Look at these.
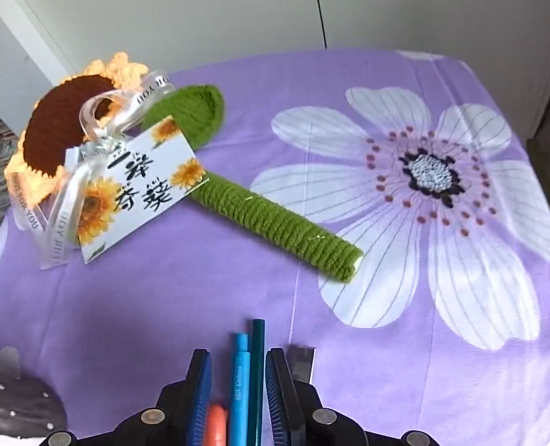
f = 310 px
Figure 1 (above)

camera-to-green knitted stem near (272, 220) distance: 18cm
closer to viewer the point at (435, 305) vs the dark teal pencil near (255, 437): The dark teal pencil near (255, 437)
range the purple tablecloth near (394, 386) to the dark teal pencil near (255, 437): 8cm
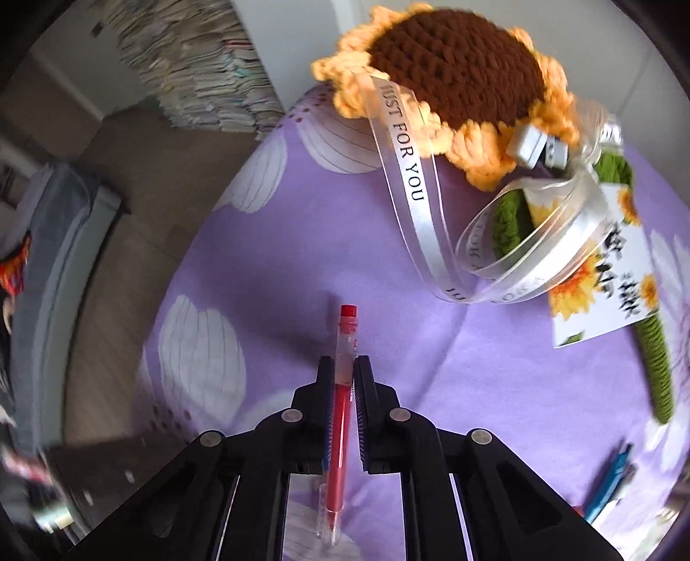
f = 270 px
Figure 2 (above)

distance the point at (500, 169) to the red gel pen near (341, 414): 15cm
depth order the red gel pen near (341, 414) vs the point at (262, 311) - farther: The point at (262, 311)
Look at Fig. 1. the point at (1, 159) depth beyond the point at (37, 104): 52cm
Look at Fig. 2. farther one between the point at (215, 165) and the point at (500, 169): The point at (215, 165)
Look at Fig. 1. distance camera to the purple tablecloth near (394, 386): 14cm
